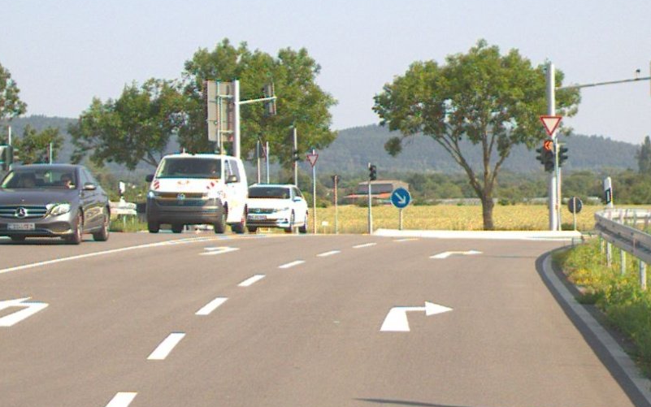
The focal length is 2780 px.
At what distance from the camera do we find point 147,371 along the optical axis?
19.8 meters

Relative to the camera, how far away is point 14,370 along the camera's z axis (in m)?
19.7

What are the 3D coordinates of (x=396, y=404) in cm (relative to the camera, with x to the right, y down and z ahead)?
(44, 125, 1740)

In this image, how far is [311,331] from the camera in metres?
24.3

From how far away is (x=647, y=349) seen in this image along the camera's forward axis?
72.6 feet

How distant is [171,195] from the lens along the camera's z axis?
67387 mm

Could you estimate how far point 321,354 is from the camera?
71.3 ft

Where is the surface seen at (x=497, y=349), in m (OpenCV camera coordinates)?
(1.38, 1.17, 22.42)

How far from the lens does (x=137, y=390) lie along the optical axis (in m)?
18.3

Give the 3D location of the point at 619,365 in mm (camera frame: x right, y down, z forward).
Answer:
(2215, 1212, 20937)

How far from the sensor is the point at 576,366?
20.7 m

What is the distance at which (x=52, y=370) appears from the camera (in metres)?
19.8
